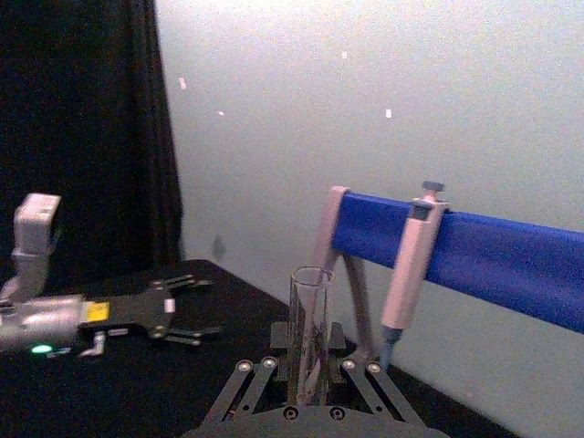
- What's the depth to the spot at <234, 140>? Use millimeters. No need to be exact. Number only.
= 769
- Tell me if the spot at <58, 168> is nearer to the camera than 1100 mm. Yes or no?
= yes
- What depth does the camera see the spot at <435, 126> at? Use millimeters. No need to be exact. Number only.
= 431
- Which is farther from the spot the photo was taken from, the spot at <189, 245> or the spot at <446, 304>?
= spot at <189, 245>
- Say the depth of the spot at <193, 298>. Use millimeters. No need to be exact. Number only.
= 739
